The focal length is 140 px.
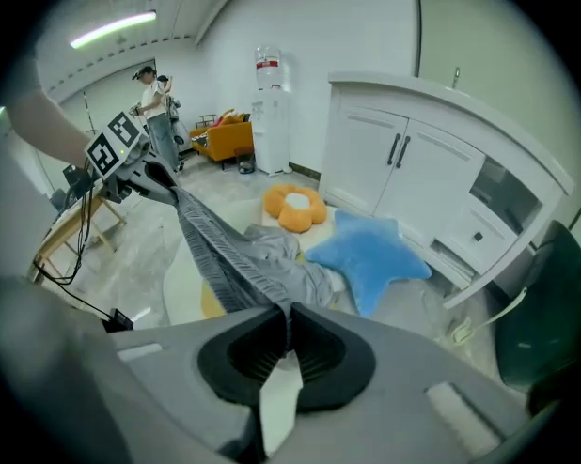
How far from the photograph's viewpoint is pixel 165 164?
0.221 meters

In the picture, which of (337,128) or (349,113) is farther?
(337,128)

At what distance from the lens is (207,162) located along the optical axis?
2.010m

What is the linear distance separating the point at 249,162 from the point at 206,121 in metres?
2.267

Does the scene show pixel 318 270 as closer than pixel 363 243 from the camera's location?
No

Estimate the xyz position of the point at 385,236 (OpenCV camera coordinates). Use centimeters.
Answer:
(25.0, 1.0, 33.4)

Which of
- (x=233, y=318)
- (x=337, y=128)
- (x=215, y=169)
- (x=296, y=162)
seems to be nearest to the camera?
(x=233, y=318)

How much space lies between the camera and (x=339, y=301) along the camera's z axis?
352 millimetres

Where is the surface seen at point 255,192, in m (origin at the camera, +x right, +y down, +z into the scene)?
(-0.319, -0.363, 1.248)

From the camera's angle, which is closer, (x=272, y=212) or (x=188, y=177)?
(x=272, y=212)

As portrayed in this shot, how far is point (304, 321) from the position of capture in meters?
0.084

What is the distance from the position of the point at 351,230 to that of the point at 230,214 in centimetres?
47.3

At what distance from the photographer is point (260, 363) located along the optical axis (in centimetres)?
7.1

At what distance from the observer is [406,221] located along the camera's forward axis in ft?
1.693

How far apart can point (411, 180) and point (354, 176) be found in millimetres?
248

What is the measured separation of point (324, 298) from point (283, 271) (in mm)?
124

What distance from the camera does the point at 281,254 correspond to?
17.26 inches

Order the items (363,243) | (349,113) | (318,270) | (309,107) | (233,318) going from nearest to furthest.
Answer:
(233,318)
(363,243)
(318,270)
(349,113)
(309,107)

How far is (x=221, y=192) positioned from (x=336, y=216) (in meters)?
1.164

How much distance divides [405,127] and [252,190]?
119.5 cm

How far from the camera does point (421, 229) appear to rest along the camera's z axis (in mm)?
475

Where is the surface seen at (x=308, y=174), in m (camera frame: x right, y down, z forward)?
(0.195, -0.616, 1.451)

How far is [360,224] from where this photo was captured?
1.281ft
